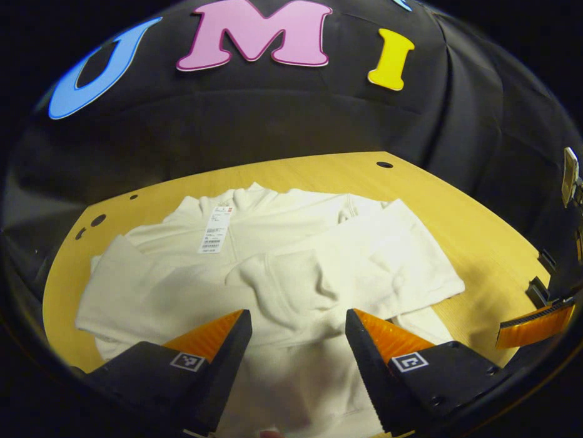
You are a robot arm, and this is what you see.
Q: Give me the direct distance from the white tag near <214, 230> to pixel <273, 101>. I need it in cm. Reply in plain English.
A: Around 37.2 cm.
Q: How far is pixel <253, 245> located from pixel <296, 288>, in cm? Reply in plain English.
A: roughly 9.2 cm
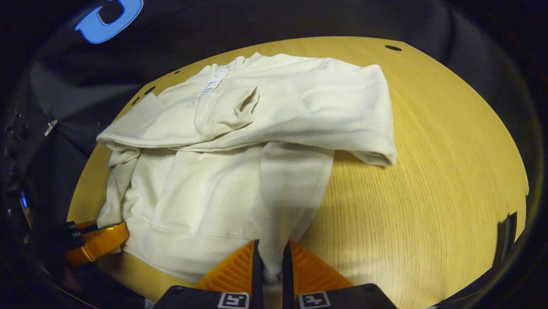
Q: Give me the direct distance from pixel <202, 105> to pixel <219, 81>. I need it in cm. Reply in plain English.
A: Around 14.2 cm.
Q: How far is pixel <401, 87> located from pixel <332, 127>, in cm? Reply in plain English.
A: roughly 22.8 cm
